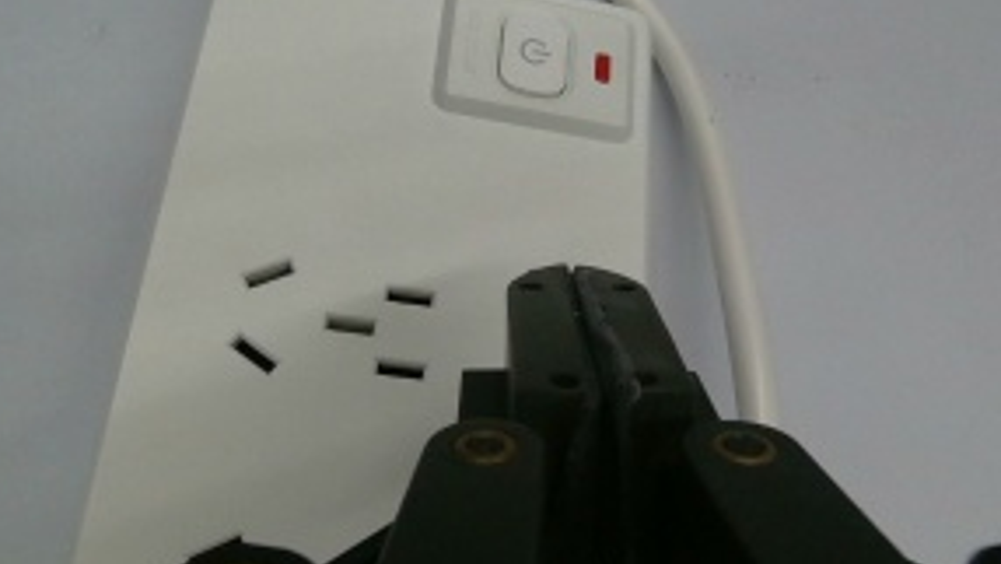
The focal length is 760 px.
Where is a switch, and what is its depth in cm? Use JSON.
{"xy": [530, 54], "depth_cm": 14.5}
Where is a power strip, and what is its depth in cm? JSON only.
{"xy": [302, 222], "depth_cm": 12.9}
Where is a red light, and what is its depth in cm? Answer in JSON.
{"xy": [603, 71], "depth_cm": 14.9}
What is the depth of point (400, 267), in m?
0.130
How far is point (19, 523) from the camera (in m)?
0.128
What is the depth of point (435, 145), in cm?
13.8
